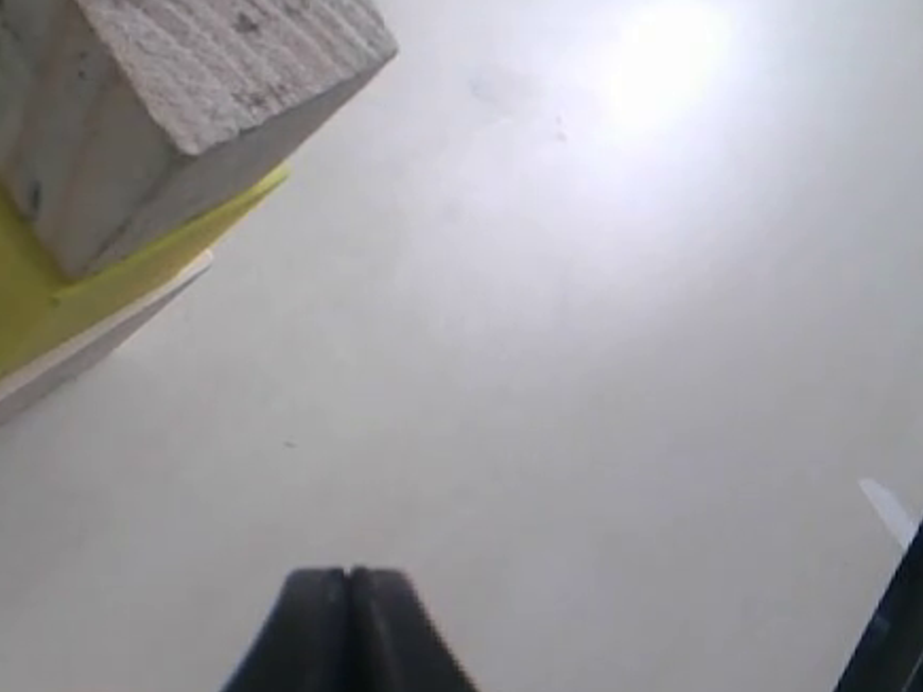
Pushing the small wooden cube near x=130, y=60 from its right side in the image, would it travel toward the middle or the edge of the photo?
The edge
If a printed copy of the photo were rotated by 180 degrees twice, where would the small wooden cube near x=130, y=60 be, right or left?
Left
